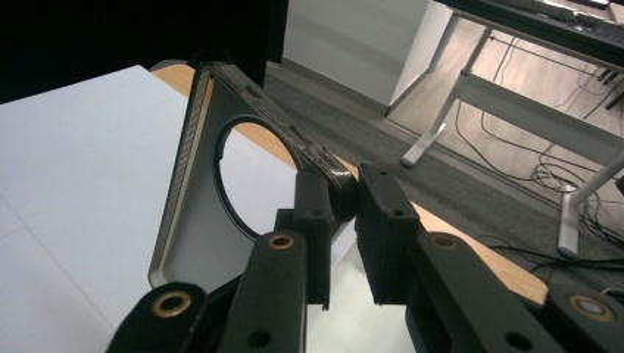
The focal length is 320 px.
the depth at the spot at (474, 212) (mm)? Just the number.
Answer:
1452
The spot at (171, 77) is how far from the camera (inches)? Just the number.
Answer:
26.0
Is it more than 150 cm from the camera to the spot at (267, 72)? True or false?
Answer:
true
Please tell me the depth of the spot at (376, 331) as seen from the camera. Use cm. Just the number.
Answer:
34.4
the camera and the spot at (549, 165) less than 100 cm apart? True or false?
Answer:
false
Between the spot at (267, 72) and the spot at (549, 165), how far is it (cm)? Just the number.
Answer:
176.5
